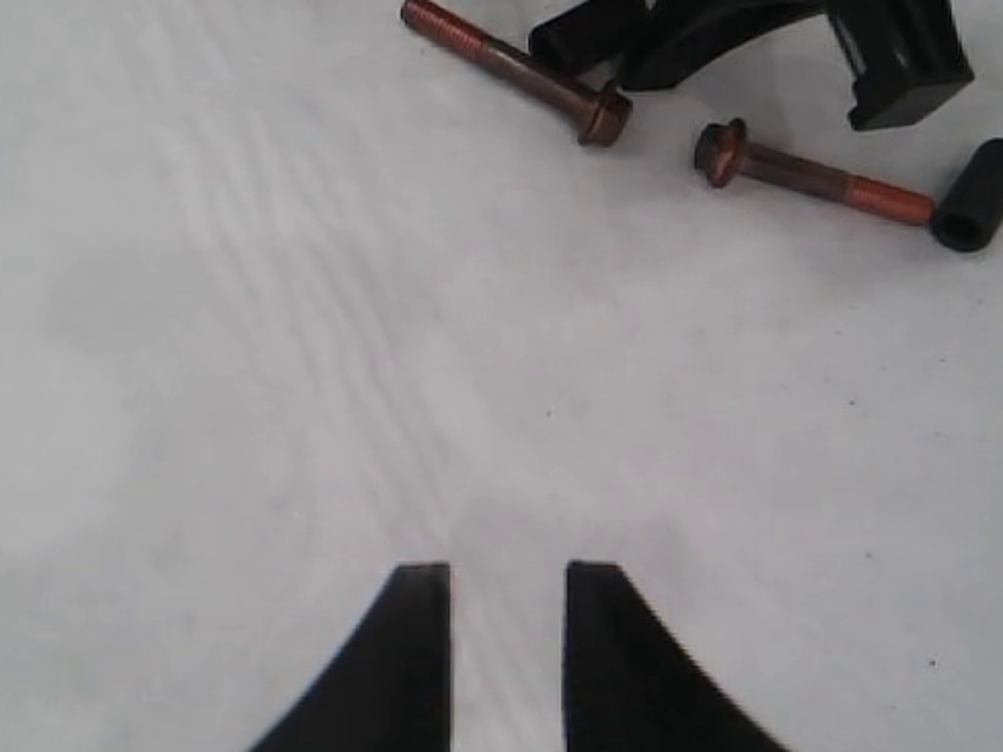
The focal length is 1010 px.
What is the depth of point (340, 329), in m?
0.261
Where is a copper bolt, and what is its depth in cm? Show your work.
Pixel: (726, 155)
Edge pixels: (696, 147), (900, 187)
Apparent span = sqrt((900 - 696)^2 + (187 - 147)^2) = 208 px
Actual span ≈ 6.3 cm
Depth = focal length * actual span / apparent span = 1010 * 6.3 / 208 = 30.6 cm
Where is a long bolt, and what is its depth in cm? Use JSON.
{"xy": [599, 114], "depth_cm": 28.8}
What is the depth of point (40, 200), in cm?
26.0
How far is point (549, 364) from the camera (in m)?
0.269
